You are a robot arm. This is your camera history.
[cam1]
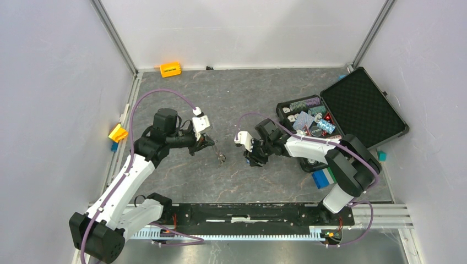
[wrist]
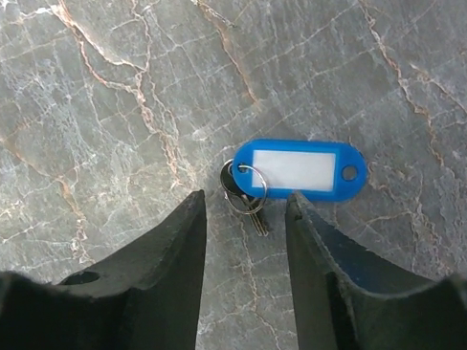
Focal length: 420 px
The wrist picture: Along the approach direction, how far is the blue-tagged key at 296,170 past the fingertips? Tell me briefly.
The gripper's remaining advance to be level with the blue-tagged key at 296,170 is 0.8 cm.
